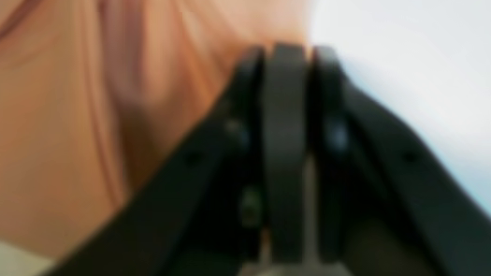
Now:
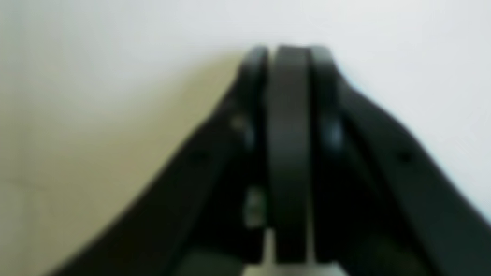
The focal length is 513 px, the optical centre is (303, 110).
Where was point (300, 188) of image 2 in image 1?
on the gripper
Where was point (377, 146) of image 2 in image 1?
on the gripper
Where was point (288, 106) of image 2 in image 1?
on the gripper
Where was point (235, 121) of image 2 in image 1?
on the gripper
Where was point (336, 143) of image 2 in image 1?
on the gripper
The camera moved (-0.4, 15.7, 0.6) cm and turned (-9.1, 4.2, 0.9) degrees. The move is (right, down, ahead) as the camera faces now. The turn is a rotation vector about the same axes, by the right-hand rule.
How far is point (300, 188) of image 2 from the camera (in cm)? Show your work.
In image 1: it moves with the camera, so can't triangulate
Depth ≈ 9.2 cm
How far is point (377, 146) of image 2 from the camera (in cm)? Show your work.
In image 1: it moves with the camera, so can't triangulate
Depth ≈ 8.6 cm
